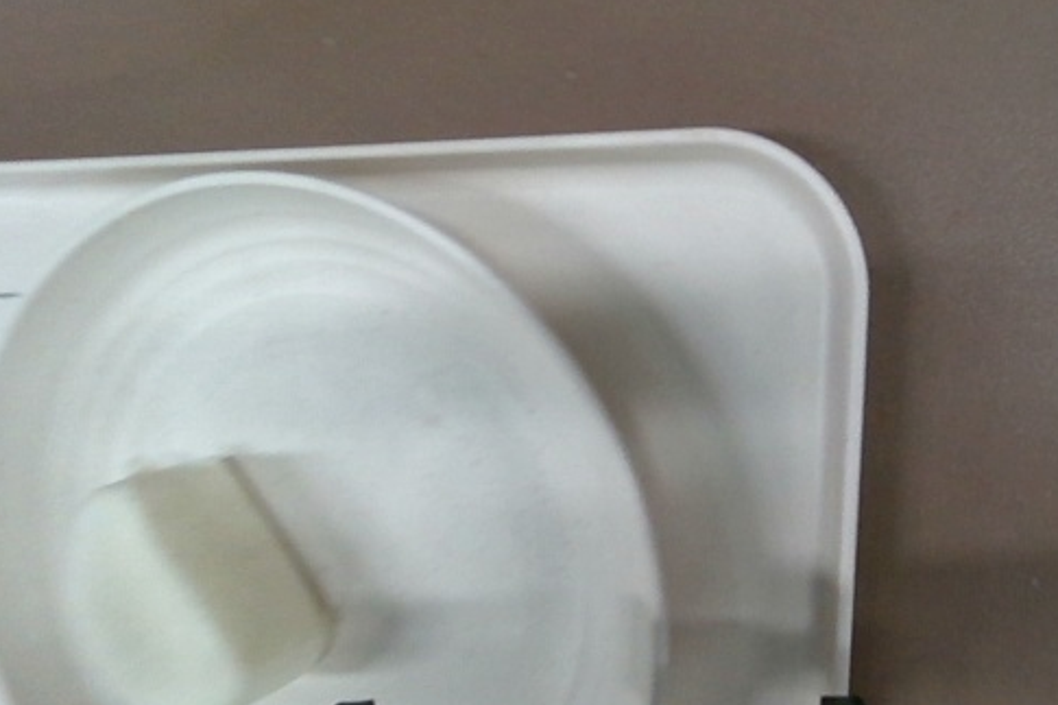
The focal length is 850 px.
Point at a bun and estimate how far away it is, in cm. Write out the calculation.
Pixel: (184, 610)
Endpoints: (112, 486), (247, 703)
Apparent span = √((247 − 112)² + (703 − 486)²) = 256 px
Physical span ≈ 6.0 cm
Depth = focal length × physical span ÷ apparent span = 850 × 6.0 ÷ 256 = 19.9 cm
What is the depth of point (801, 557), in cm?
18.5
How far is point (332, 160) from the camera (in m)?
0.205
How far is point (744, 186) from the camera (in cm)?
17.7
